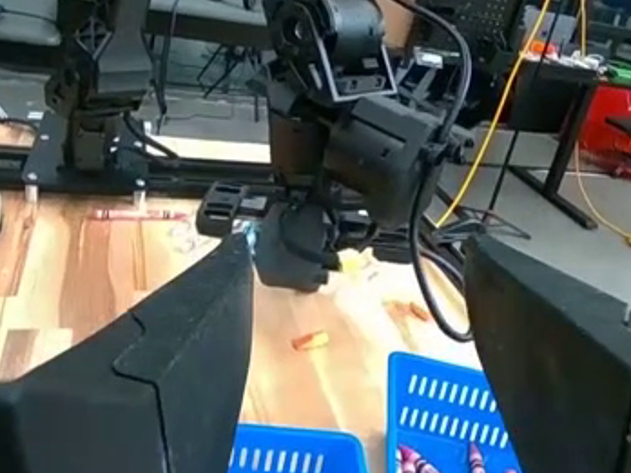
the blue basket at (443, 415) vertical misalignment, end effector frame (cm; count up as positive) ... -25
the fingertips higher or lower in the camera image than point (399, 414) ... higher
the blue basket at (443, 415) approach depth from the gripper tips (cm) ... 22
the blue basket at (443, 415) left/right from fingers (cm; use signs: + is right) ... +8
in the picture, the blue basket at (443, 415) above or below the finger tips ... below
